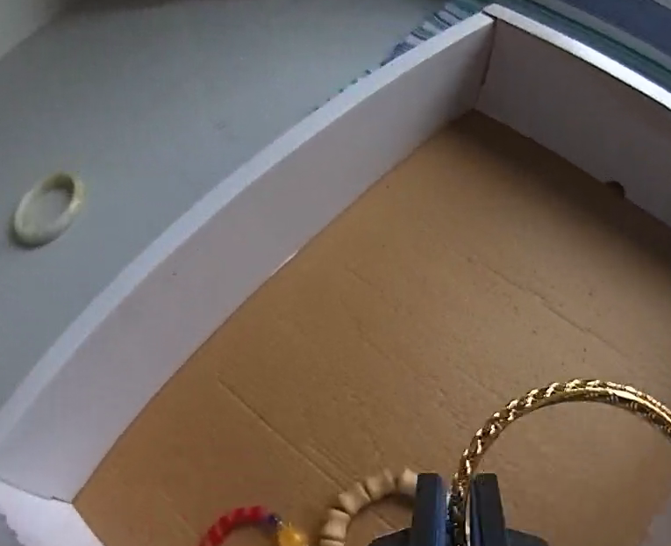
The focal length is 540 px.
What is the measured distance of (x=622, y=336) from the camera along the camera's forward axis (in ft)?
1.053

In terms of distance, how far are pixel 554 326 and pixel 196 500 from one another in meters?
0.248

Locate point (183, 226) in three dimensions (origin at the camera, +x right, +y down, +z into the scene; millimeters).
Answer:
(-81, -26, 279)

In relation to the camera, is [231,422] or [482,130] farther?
[482,130]

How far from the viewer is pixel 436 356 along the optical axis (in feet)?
1.064

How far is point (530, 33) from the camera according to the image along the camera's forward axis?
1.183ft

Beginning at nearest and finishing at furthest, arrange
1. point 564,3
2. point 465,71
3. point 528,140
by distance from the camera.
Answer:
point 465,71
point 528,140
point 564,3

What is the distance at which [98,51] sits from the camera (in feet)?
1.948

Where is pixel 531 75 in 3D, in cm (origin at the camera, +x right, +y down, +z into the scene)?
(14.5, -15.9, 38.6)

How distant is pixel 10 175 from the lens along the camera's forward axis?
1.601 ft

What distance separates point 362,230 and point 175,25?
0.415 m

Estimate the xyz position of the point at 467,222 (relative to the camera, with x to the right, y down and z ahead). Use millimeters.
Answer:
(93, -37, 380)

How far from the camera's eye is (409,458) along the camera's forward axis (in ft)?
0.955

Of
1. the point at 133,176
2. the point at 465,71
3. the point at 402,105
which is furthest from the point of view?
the point at 133,176

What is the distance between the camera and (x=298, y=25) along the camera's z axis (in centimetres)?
56.6

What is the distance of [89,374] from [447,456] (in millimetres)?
204

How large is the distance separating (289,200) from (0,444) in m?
0.216

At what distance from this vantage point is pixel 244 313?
35.2 cm

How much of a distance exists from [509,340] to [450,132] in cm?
19.3

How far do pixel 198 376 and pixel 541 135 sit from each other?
321 mm

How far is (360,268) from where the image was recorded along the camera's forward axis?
0.364 m

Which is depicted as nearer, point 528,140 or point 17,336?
point 17,336

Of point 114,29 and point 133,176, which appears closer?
point 133,176
